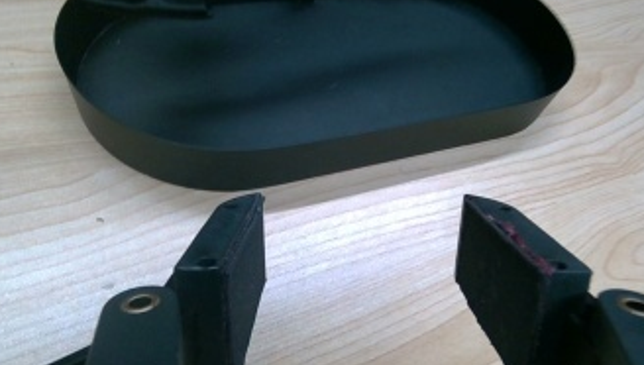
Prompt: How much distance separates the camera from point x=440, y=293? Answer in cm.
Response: around 18.6 cm

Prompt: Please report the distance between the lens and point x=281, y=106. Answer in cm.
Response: around 23.3 cm

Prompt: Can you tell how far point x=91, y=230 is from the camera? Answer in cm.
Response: around 17.4 cm

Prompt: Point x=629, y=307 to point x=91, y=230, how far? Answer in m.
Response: around 0.179 m

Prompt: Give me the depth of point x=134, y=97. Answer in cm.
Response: around 21.8 cm

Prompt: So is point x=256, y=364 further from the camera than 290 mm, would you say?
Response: no

